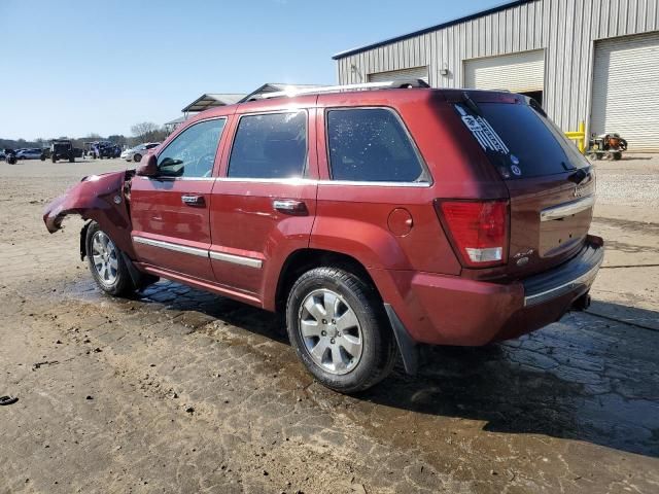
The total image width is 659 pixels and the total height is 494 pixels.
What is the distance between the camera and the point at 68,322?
16.0 ft

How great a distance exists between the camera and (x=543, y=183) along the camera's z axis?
9.74 feet

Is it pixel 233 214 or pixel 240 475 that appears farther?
pixel 233 214

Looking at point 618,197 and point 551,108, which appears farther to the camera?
point 551,108

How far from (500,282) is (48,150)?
63.8 m

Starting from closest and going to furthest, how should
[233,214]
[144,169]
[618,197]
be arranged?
[233,214] < [144,169] < [618,197]

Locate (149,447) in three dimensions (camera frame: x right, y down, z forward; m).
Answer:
(-0.97, 1.08, 2.89)

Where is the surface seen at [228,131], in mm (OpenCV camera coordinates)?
(-782, -894, 4125)

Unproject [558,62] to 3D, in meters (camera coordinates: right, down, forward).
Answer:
(8.79, -7.09, 20.52)

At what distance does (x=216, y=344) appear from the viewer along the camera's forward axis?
4.27 metres

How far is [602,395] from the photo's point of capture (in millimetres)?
3289

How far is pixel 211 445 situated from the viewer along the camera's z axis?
114 inches

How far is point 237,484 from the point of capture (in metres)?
2.57

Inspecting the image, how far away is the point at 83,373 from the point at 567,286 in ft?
10.7

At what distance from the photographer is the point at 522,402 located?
3238 mm

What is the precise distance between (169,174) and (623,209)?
831cm

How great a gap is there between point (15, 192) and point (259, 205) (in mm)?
17529

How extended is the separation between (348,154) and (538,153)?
1.12 meters

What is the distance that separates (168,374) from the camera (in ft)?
12.3

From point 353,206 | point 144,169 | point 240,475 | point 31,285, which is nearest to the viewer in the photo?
point 240,475

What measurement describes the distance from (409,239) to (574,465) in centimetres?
138

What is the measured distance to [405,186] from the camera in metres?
2.93

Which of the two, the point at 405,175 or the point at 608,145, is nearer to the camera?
the point at 405,175
